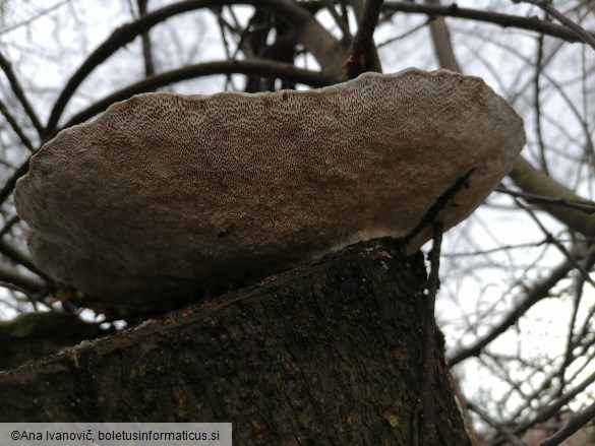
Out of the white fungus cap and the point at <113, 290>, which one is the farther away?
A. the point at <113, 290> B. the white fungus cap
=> A. the point at <113, 290>
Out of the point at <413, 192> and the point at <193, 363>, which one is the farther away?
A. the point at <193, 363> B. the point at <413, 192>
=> B. the point at <413, 192>
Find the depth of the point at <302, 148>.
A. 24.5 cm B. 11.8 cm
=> A. 24.5 cm
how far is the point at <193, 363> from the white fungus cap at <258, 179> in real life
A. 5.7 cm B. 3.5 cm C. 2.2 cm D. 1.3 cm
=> A. 5.7 cm
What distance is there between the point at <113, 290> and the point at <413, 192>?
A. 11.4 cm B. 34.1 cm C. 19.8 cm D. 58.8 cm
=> A. 11.4 cm
